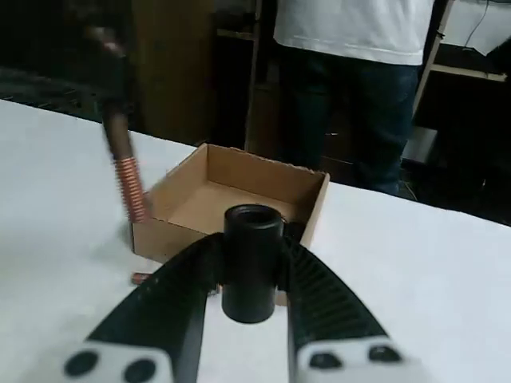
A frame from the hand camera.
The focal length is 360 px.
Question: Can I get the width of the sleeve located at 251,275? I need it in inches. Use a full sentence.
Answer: The real-world width of the sleeve located at 251,275 is close to 0.8 inches.

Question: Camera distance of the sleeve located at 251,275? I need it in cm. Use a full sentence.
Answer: The estimated depth of the sleeve located at 251,275 from the camera is 13.0 centimetres.

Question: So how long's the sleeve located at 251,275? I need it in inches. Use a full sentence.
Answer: Along its longest axis, the sleeve located at 251,275 measures 1.8 inches.

